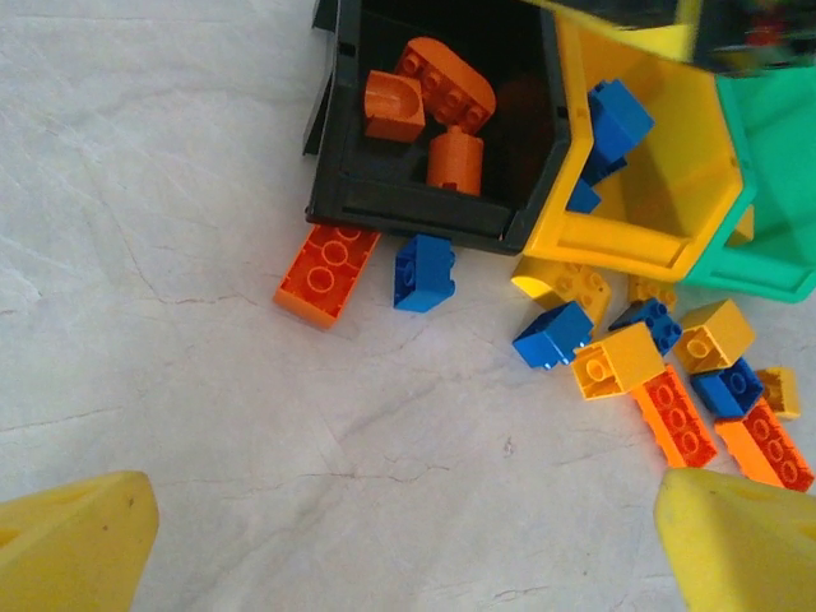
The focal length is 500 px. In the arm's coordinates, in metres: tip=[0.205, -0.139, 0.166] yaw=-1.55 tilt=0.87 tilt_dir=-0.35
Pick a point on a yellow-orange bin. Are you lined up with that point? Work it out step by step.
Yellow-orange bin: pixel (658, 216)
Where the gripper would land if lowered straight down: (271, 490)
Gap right in the image ≈ 0.232 m
Gap up in the image ≈ 0.167 m
Image right, in the arm's axes = (cos(yaw), sin(yaw)) = (cos(-1.55), sin(-1.55)) = (0.021, -1.000)
Image up, in the arm's axes = (-sin(yaw), cos(yaw)) = (1.000, 0.021)
Move = gap right × image right + gap up × image up = 0.232 × (0.021, -1.000) + 0.167 × (1.000, 0.021) = (0.172, -0.228) m
New position = tip + move = (0.205, -0.139) + (0.172, -0.228) = (0.377, -0.367) m
Length of the move = √(0.172² + (-0.228)²) = 0.286 m
Lined up (within 0.02 m)? 0.286 ≥ 0.02, so no
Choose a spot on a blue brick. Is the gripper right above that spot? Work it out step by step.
Blue brick: pixel (423, 286)
Where the gripper would land if lowered straight down: (271, 490)
Gap right in the image ≈ 0.061 m
Gap up in the image ≈ 0.094 m
Image right, in the arm's axes = (cos(yaw), sin(yaw)) = (cos(-1.55), sin(-1.55)) = (0.021, -1.000)
Image up, in the arm's axes = (-sin(yaw), cos(yaw)) = (1.000, 0.021)
Move = gap right × image right + gap up × image up = 0.061 × (0.021, -1.000) + 0.094 × (1.000, 0.021) = (0.095, -0.059) m
New position = tip + move = (0.205, -0.139) + (0.095, -0.059) = (0.300, -0.198) m
Length of the move = √(0.095² + (-0.059)²) = 0.112 m
Lined up (within 0.02 m)? 0.112 ≥ 0.02, so no
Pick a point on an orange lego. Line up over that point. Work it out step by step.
Orange lego: pixel (319, 283)
Where the gripper would land if lowered straight down: (271, 490)
Gap right in the image ≈ 0.013 m
Gap up in the image ≈ 0.095 m
Image right, in the arm's axes = (cos(yaw), sin(yaw)) = (cos(-1.55), sin(-1.55)) = (0.021, -1.000)
Image up, in the arm's axes = (-sin(yaw), cos(yaw)) = (1.000, 0.021)
Move = gap right × image right + gap up × image up = 0.013 × (0.021, -1.000) + 0.095 × (1.000, 0.021) = (0.095, -0.011) m
New position = tip + move = (0.205, -0.139) + (0.095, -0.011) = (0.300, -0.150) m
Length of the move = √(0.095² + (-0.011)²) = 0.096 m
Lined up to begin with (within 0.02 m)? 0.096 ≥ 0.02, so no
